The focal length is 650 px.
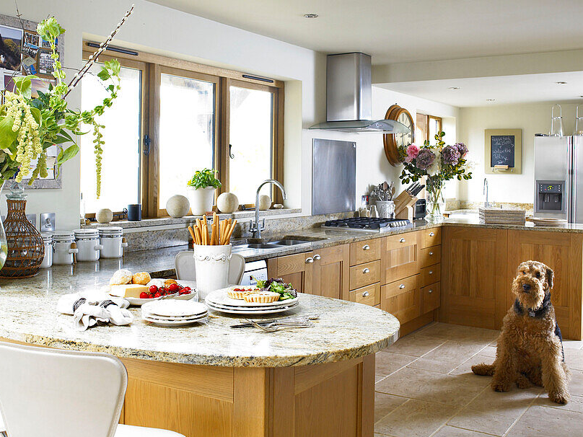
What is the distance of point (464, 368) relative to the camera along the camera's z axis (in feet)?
14.2

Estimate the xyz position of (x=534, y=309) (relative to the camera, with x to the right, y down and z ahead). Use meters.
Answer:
(1.41, 0.53, 3.80)

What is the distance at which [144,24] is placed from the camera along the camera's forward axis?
145 inches

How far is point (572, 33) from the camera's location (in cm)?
441

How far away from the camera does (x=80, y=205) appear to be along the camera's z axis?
3.37 metres

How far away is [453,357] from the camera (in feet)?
15.0

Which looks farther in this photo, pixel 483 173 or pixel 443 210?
pixel 483 173

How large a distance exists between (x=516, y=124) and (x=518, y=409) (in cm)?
488

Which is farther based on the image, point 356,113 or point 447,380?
point 356,113

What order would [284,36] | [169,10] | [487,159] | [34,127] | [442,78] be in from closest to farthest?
[34,127] < [169,10] < [284,36] < [442,78] < [487,159]

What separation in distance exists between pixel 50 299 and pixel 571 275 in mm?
4170

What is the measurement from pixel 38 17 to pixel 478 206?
20.3 ft

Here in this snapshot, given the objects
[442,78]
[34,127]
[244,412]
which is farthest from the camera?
[442,78]

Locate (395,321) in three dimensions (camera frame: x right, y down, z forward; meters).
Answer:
(0.30, 0.30, 1.91)

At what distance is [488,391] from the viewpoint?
12.7 ft

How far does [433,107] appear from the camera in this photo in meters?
7.35

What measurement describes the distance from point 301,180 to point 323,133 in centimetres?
54

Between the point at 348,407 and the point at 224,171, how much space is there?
2908mm

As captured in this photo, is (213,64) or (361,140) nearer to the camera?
(213,64)

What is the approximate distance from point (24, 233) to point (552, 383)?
2907 millimetres

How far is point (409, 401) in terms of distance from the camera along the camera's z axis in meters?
3.65

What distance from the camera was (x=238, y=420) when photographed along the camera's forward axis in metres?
1.59

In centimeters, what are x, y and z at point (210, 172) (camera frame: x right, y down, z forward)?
(-53, -30, 420)
